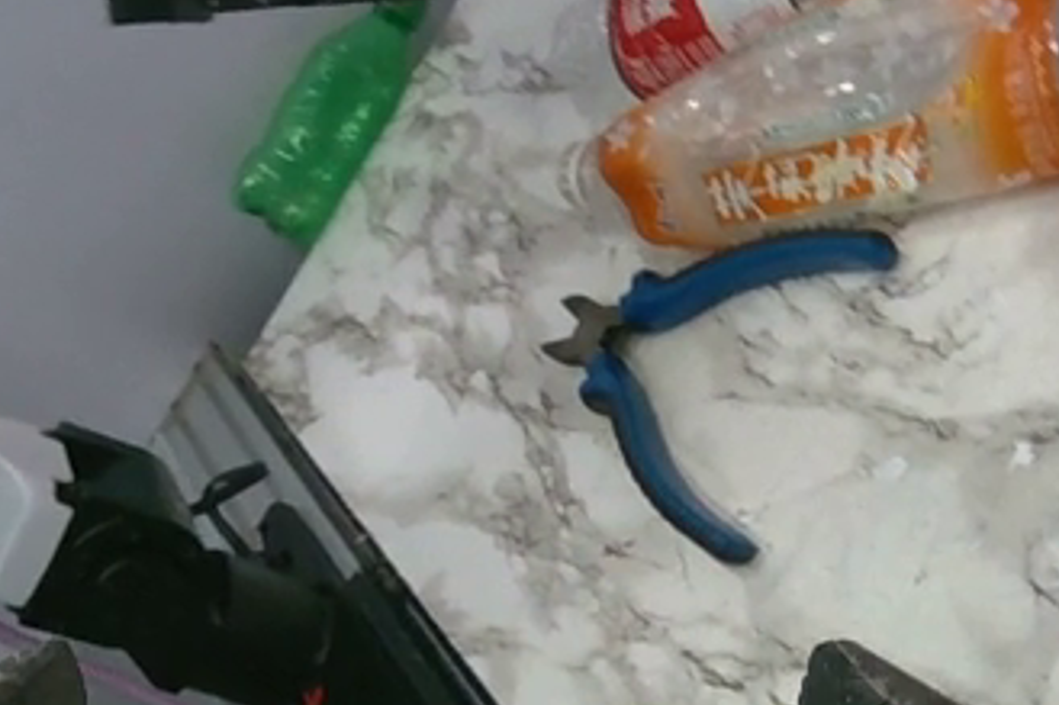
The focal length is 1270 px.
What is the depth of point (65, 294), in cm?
75.5
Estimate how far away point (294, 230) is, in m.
0.742
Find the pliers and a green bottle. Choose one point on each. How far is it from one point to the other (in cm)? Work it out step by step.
Pliers: pixel (658, 304), depth ≈ 46.7 cm
Green bottle: pixel (336, 107), depth ≈ 72.1 cm
Difference in the image plane ≈ 21.4 cm
Depth difference = 72.1 − 46.7 = 25.4 cm
Straight-line distance = √(difference in the image plane² + depth difference²) = √(21.4² + 25.4²) = 33.2 cm
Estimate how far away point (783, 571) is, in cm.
40.2
